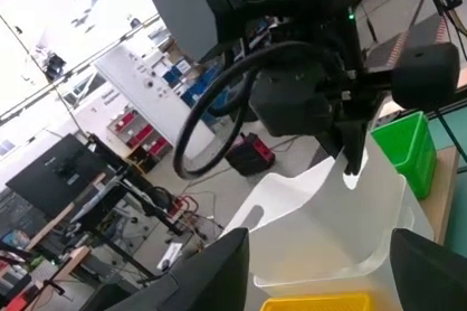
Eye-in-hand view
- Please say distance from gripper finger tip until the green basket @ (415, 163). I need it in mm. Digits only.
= 397
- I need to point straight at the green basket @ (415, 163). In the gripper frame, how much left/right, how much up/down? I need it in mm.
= 154 right; 86 down
